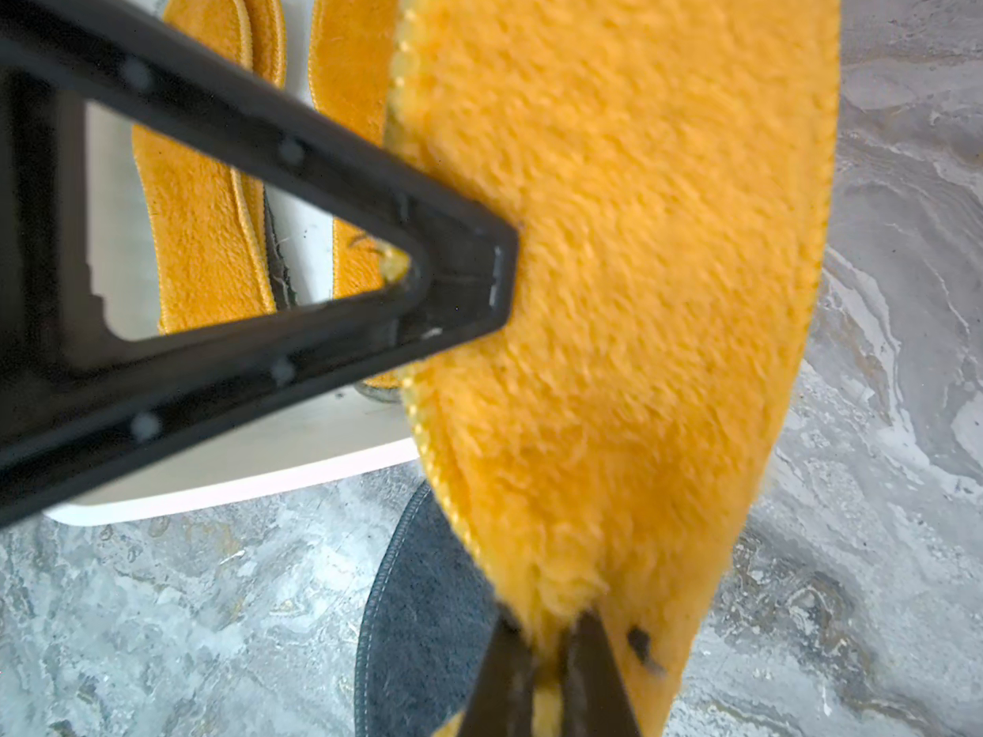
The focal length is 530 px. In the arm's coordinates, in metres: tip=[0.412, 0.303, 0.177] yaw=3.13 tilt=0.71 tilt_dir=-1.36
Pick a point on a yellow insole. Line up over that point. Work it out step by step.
Yellow insole: at (615, 66)
Spot straight below the gripper: (554, 607)
Error right in the picture: about 0.015 m
Error up in the picture: about 0.075 m
Picture right, in the arm's axes = (cos(yaw), sin(yaw)) = (cos(3.13), sin(3.13)) = (-1.000, 0.012)
Picture up, in the arm's axes = (-sin(yaw), cos(yaw)) = (-0.012, -1.000)
Move = error right * picture right + error up * picture up = 0.015 * (-1.000, 0.012) + 0.075 * (-0.012, -1.000) = (-0.016, -0.075) m
New position = tip + move = (0.412, 0.303) + (-0.016, -0.075) = (0.396, 0.228) m
Length of the move = sqrt((-0.016)^2 + (-0.075)^2) = 0.077 m
Already lined up (within 0.02 m)? 0.077 >= 0.02, so no
